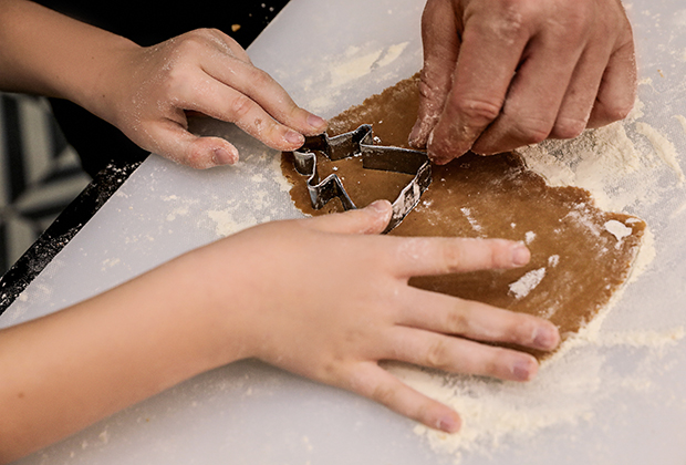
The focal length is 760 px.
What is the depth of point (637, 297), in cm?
30.9
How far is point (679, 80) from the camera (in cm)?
37.2
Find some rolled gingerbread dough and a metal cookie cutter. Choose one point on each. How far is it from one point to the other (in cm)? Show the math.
Rolled gingerbread dough: pixel (491, 212), depth: about 33.8 cm
Metal cookie cutter: pixel (369, 162), depth: about 36.0 cm
Difference in the image plane: about 5.9 cm
Depth difference = 36.0 - 33.8 = 2.2 cm
Distance = sqrt(difference in the image plane^2 + depth difference^2) = sqrt(5.9^2 + 2.2^2) = 6.3 cm
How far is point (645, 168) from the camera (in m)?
0.344
